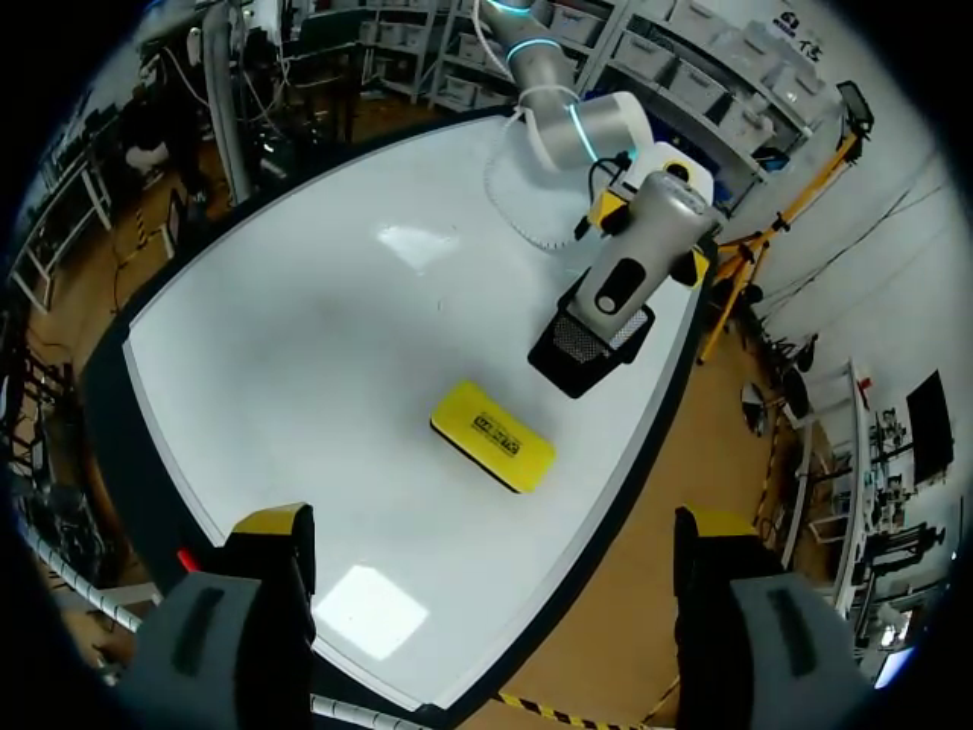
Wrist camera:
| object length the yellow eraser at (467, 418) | 10.8 cm |
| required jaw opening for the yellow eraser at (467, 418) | 5.2 cm |
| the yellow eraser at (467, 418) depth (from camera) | 27.0 cm |
